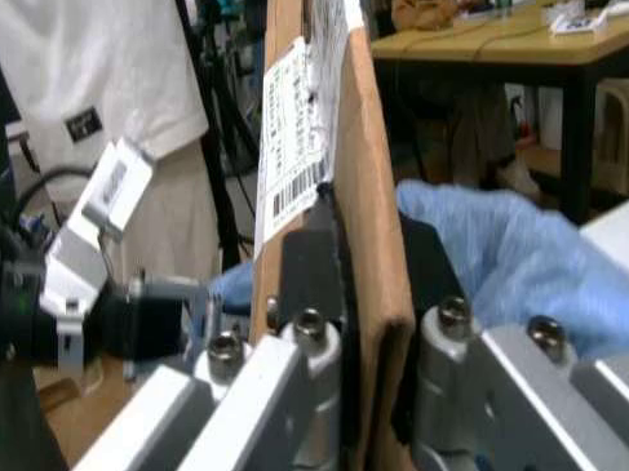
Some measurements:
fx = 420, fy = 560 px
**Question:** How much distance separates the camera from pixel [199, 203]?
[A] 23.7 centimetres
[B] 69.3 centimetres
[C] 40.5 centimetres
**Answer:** [B] 69.3 centimetres

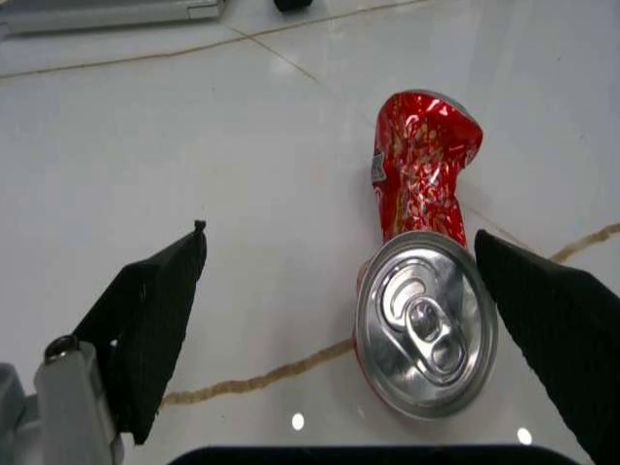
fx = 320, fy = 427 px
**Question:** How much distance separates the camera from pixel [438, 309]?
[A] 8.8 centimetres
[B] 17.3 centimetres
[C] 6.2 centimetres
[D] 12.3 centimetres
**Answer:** [D] 12.3 centimetres

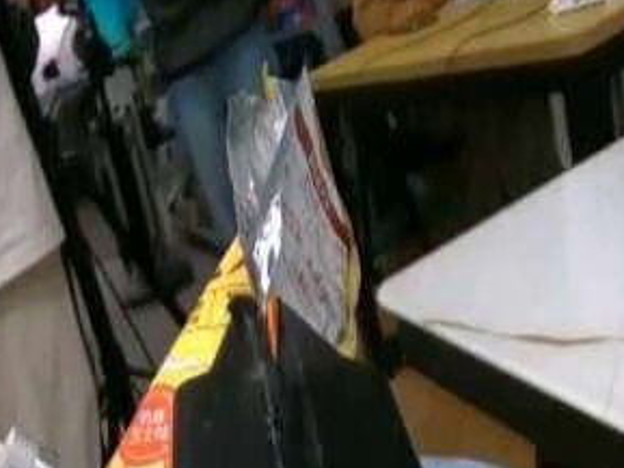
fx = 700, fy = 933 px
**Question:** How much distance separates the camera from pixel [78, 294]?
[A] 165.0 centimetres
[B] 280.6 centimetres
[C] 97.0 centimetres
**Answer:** [C] 97.0 centimetres

